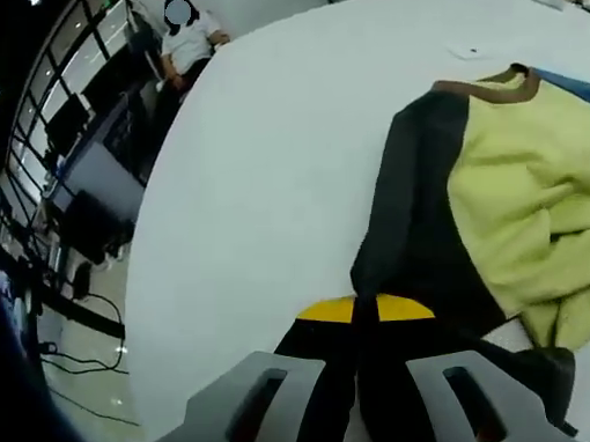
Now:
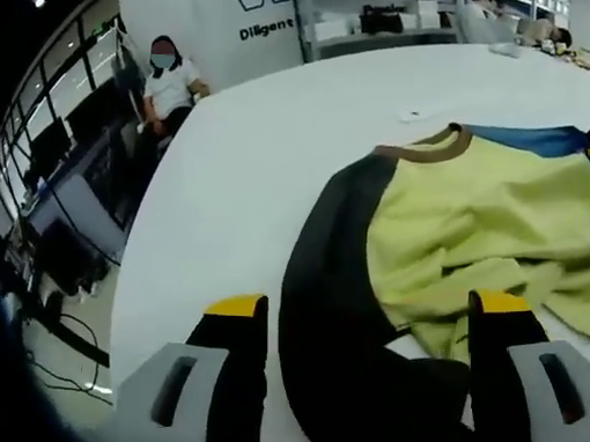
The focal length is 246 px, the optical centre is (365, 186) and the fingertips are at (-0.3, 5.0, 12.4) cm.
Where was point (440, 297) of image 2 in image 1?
[560, 276]
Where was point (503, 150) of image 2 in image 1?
[574, 100]
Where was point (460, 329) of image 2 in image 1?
[568, 312]
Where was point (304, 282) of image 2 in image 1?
[390, 249]
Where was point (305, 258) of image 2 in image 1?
[389, 217]
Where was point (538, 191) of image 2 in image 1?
out of view
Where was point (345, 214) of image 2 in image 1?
[425, 160]
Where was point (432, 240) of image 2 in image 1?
[529, 197]
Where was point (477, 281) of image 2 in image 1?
out of view
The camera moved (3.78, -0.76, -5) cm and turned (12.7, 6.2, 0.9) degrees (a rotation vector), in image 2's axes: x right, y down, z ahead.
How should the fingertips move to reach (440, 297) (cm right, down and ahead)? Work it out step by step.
Same point in image 1: (560, 276)
Lens distortion: too large to triangulate
Depth by eye ≈ 14.1 cm
Right of the camera ≈ 4.8 cm
Down from the camera ≈ 7.2 cm
Offset = (right, down, depth) - fingertips = (4.8, 7.2, 14.1) - (-0.3, 5.0, 12.4) = (5.1, 2.2, 1.7) cm
Is that point where the fingertips would close? no
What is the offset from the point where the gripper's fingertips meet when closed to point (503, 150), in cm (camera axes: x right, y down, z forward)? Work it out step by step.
Same point in image 1: (574, 100)
Lens distortion: too large to triangulate
Depth by eye ≈ 27.7 cm
Right of the camera ≈ 17.7 cm
Down from the camera ≈ -4.5 cm
Offset = (right, down, depth) - fingertips = (17.7, -4.5, 27.7) - (-0.3, 5.0, 12.4) = (18.0, -9.5, 15.3) cm
Is that point where the fingertips would close? no
